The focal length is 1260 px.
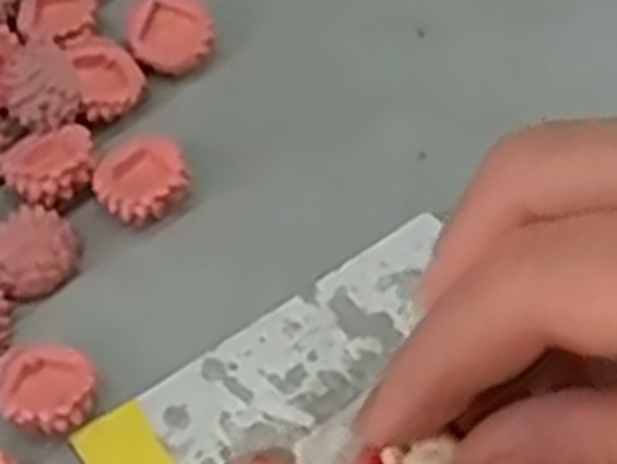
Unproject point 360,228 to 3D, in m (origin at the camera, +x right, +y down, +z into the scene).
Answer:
(0.011, -0.001, 0.277)

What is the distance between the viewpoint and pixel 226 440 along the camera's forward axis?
0.249 m

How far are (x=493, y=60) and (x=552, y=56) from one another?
0.014m

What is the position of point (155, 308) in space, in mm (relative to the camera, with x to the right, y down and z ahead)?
(-32, 16, 263)

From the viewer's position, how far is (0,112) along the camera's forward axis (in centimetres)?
27.7

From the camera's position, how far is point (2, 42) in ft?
0.919

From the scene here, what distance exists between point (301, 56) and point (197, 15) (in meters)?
0.026

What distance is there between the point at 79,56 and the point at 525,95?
0.342 feet

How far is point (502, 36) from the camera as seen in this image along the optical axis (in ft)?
1.006

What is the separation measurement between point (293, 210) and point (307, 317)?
0.089 ft

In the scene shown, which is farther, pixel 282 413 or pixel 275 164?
pixel 275 164

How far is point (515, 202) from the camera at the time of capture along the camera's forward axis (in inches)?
8.63

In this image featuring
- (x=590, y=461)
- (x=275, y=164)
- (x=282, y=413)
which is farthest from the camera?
(x=275, y=164)

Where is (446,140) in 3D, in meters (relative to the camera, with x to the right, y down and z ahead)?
(0.031, -0.021, 0.291)

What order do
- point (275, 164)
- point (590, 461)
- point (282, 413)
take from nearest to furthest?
point (590, 461)
point (282, 413)
point (275, 164)

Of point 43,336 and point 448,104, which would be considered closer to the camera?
point 43,336

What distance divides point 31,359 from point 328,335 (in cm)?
6.1

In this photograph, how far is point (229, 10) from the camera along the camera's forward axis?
0.988 ft

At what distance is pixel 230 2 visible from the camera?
0.991ft

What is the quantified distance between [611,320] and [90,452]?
104mm

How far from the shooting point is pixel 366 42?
11.89 inches

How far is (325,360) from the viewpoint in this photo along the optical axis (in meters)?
0.260
